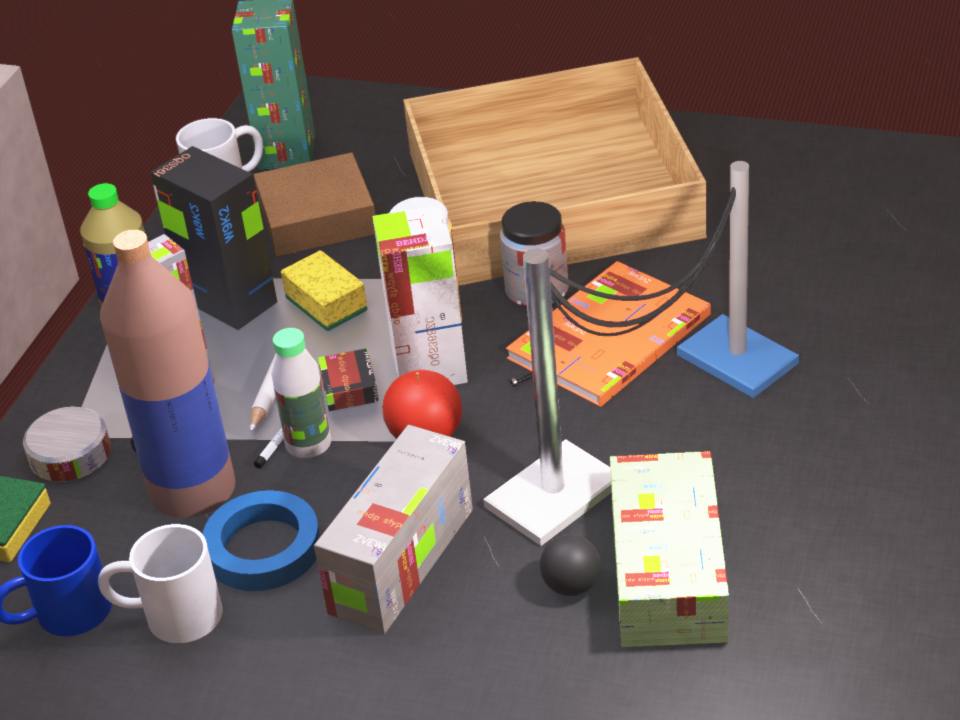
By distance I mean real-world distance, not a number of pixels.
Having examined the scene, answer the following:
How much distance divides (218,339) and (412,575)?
1.500 feet

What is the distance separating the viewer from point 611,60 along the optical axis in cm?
392.1

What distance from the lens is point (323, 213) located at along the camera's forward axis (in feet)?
7.007

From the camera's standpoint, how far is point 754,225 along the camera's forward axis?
212.2 centimetres

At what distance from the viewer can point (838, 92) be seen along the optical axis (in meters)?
3.755

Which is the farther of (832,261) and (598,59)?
(598,59)

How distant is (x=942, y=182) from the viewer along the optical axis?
7.074ft

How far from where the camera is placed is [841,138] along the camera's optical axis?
224.3 centimetres

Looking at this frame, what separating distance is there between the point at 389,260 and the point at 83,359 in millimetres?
415

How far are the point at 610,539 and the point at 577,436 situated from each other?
0.150 m

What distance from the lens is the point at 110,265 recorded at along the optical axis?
203.6 centimetres

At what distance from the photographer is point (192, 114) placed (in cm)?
389.1

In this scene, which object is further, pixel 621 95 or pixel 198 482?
pixel 621 95

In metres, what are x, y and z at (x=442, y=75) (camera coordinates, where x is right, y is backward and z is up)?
(-0.080, -3.930, 0.608)

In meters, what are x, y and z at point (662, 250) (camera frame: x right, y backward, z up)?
(0.208, -2.099, 0.125)

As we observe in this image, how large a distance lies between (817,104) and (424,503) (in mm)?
2256

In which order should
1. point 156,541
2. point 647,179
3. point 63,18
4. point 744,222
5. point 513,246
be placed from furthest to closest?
point 63,18, point 647,179, point 513,246, point 744,222, point 156,541
